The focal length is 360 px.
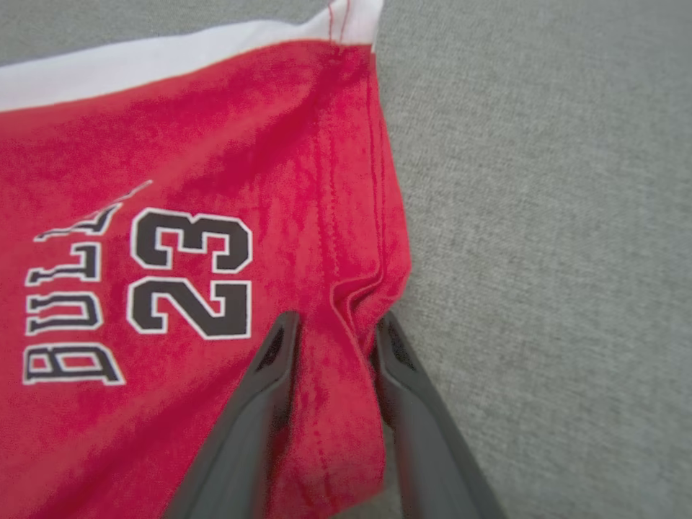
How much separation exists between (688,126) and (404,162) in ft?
0.35

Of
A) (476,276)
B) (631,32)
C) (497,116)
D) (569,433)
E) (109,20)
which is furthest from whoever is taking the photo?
(109,20)

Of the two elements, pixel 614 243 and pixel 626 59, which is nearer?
pixel 614 243

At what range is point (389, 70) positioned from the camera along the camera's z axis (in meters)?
0.15

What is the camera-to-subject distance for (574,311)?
0.10 m

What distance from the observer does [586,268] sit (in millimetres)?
109

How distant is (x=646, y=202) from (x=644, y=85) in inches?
2.38

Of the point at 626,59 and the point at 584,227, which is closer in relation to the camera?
the point at 584,227

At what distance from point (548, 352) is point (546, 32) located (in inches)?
5.76

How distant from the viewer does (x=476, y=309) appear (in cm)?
10.5

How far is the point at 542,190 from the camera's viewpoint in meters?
0.12

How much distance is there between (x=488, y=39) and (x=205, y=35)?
13.0 centimetres

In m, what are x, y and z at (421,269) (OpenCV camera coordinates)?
(0.023, 0.003, 0.112)

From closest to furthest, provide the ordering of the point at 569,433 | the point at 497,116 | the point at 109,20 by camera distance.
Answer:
the point at 569,433, the point at 497,116, the point at 109,20

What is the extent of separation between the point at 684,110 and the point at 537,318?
109 mm

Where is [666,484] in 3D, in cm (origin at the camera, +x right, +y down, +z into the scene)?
(7.9, 5.5, 8.3)

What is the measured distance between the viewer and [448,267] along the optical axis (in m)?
0.11

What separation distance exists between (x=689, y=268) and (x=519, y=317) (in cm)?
5.5

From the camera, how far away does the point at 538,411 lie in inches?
3.62

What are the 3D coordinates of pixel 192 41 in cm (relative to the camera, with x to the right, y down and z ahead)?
(-7.4, -10.4, 17.3)

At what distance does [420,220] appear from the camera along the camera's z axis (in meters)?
0.12

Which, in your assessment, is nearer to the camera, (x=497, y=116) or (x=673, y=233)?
(x=673, y=233)

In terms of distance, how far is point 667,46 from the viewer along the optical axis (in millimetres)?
159
